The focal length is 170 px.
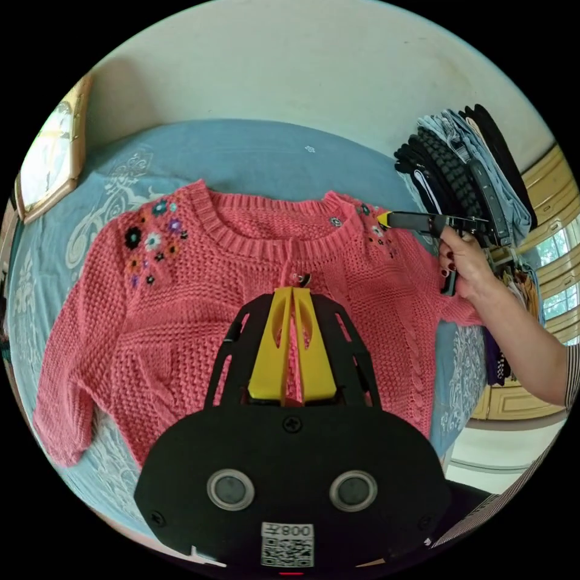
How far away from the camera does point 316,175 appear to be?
0.25m

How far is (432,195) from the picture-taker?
0.31m

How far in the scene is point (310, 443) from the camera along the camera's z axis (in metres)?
0.04

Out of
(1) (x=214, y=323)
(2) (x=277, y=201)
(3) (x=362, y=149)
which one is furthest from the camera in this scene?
(3) (x=362, y=149)

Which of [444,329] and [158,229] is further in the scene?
[444,329]

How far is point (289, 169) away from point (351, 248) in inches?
6.47

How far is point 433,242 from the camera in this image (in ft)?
1.05

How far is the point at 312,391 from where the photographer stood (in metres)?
0.06

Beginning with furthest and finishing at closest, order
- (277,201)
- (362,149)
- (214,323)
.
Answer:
1. (362,149)
2. (277,201)
3. (214,323)

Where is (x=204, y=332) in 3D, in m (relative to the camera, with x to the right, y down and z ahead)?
(-0.077, 0.038, 0.141)

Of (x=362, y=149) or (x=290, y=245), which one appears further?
(x=362, y=149)

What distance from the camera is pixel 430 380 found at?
194 mm

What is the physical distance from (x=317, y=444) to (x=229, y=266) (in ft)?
0.51

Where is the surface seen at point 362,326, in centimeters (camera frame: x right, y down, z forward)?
(8.5, 4.2, 18.7)

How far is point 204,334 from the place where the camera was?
141 millimetres

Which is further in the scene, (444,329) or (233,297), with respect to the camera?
(444,329)

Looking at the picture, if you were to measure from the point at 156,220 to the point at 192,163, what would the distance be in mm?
128

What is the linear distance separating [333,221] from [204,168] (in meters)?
0.20

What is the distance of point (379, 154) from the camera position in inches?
14.56

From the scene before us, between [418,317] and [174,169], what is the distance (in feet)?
1.43

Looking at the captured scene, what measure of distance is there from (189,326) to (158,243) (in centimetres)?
9.6

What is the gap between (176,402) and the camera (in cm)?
11.7

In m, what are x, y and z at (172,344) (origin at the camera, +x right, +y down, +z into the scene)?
(-0.102, 0.046, 0.123)
